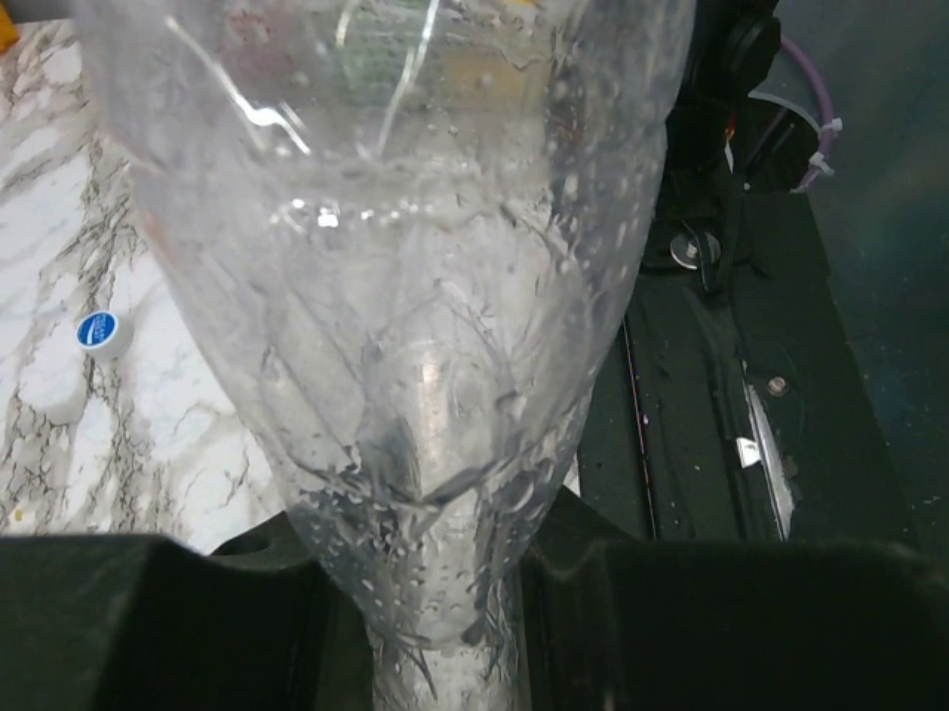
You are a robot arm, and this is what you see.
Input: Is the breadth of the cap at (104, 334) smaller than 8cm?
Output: yes
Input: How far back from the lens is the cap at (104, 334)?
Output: Its depth is about 36.9cm.
